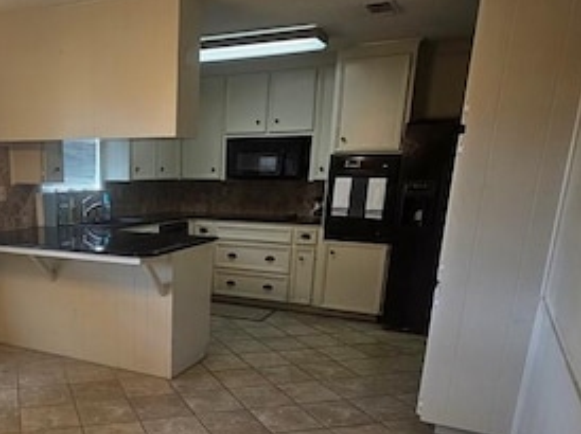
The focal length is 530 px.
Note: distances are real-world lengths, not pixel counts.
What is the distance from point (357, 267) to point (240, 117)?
6.62ft

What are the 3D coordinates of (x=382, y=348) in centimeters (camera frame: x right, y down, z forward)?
(71, 111, 459)

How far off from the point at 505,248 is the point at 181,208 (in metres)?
4.26

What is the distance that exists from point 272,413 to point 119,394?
98 centimetres

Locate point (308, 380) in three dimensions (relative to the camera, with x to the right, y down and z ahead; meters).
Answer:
(0.11, 1.15, 3.71)

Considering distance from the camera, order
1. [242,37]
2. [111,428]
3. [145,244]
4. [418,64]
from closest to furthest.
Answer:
[111,428], [145,244], [242,37], [418,64]

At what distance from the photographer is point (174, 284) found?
348cm

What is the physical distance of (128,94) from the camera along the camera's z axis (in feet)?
11.3

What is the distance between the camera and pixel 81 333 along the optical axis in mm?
3680

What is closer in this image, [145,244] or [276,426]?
[276,426]

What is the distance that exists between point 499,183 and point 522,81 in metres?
0.44

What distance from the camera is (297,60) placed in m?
5.71

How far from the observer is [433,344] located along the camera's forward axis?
10.1 feet

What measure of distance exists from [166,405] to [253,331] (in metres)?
1.80

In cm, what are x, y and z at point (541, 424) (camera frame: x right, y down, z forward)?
(87, 77, 210)

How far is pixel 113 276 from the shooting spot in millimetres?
3571

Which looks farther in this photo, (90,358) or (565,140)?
(90,358)

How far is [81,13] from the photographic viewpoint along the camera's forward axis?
140 inches

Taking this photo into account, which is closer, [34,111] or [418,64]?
[34,111]

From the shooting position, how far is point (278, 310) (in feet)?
18.5

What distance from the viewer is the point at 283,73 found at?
588 cm

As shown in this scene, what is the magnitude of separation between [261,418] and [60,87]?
2.59 meters

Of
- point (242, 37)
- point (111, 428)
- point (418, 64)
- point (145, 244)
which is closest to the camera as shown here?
point (111, 428)
